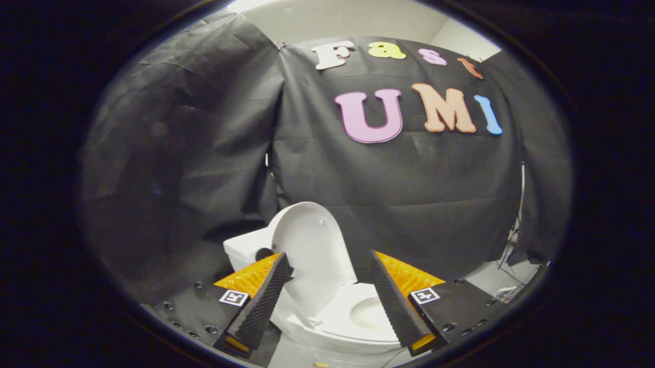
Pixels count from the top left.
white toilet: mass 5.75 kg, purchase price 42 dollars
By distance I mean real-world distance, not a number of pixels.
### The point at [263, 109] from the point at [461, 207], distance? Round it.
roughly 1.07 m

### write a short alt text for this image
fisheye view of a two-fingered gripper reaching toward a white toilet below colourful letters on black cloth.

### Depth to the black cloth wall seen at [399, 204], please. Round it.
roughly 0.70 m

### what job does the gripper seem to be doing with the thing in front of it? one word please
closing

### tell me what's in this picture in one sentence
a gripper with black and orange fingers is in front of a small white toilet with its lid up, and colourful letters hang on a black cloth backdrop behind it.

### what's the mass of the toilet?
the toilet's mass is 5.75 kg.

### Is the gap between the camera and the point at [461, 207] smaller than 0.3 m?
no

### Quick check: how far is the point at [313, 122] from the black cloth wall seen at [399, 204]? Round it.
roughly 0.59 m

